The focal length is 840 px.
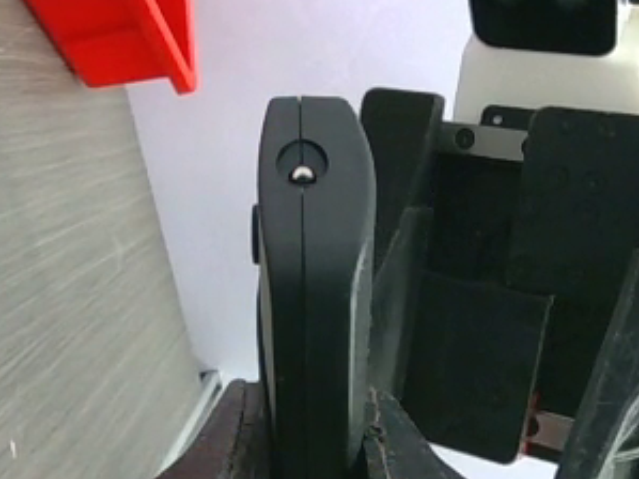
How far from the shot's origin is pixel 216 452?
104mm

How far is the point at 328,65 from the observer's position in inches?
29.81

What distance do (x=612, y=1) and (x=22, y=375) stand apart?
329mm

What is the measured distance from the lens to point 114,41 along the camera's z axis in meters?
0.55

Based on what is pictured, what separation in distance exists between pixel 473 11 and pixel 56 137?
1.168 feet

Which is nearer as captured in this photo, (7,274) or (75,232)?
(7,274)

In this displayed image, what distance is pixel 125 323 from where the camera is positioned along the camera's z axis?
1.924 feet

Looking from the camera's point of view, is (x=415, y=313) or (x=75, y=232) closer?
(x=415, y=313)

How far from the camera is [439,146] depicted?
0.24 m

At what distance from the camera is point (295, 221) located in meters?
0.10

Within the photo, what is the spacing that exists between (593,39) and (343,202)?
0.530 feet

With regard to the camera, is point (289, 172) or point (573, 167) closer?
point (289, 172)

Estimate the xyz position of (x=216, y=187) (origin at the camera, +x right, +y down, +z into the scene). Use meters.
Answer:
(-0.094, -0.047, 0.779)

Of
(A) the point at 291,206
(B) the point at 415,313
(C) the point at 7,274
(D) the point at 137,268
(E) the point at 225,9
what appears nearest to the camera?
(A) the point at 291,206

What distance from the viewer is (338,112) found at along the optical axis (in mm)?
103

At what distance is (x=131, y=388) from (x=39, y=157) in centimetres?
17.1

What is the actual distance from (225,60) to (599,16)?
56.5 centimetres

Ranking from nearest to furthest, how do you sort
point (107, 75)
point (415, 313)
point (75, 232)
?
1. point (415, 313)
2. point (75, 232)
3. point (107, 75)

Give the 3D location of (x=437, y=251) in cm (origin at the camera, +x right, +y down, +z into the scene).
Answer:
(3.4, 0.4, 24.3)

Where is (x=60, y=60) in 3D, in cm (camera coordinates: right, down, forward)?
(-17.2, -11.8, 57.2)

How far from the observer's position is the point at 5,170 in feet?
1.48

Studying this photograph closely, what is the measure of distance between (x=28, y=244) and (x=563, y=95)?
1.045 feet

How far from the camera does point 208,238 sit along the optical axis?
2.580 ft
